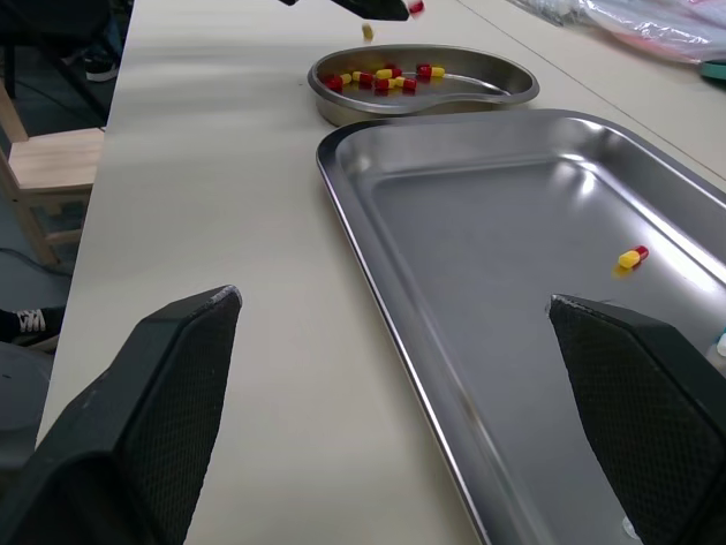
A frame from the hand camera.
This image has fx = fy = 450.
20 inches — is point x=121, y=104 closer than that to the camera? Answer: Yep.
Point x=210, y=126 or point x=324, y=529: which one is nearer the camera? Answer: Point x=324, y=529.
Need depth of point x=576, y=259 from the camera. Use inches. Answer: 9.1 inches.
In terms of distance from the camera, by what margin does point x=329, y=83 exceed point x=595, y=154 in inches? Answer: 2.2 inches.
